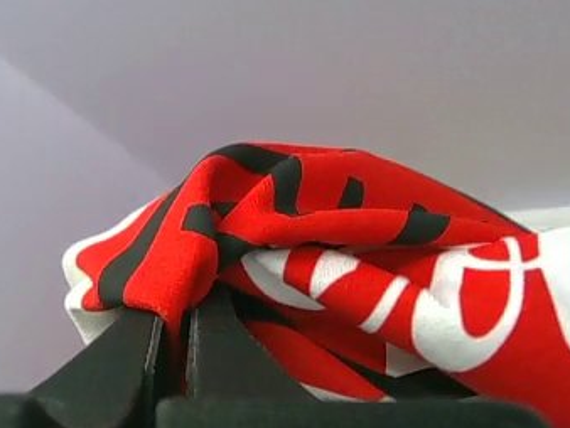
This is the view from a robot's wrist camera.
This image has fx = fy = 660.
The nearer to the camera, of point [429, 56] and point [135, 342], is point [135, 342].
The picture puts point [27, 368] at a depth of 884 mm.
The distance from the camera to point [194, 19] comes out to 708 mm.
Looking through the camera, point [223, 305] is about 117 mm away.
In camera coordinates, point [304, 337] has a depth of 146 mm.
